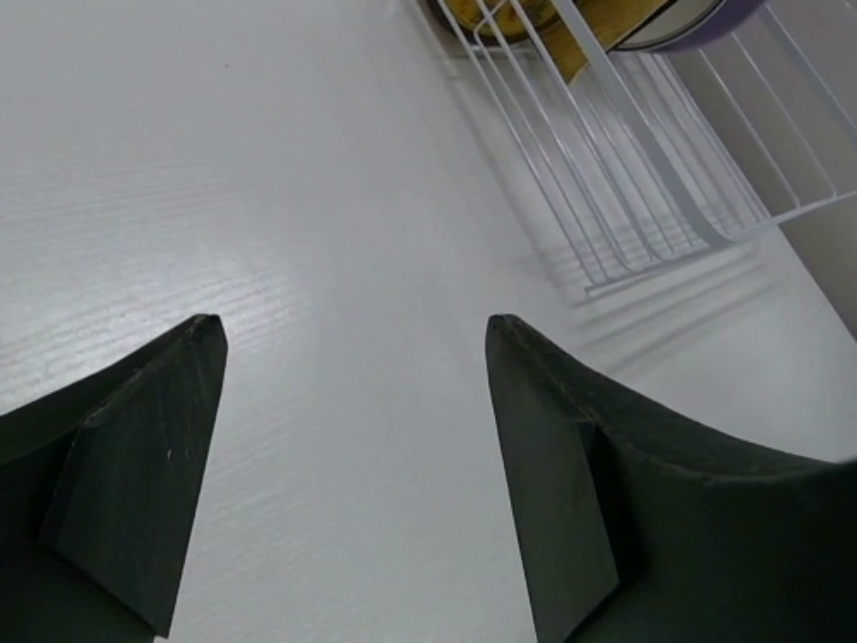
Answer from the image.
> Should the hand be moved left or right to match up with the rack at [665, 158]?
Right
> how far is the rack in front of gripper along the direction its pointing
In mm, please.
191mm
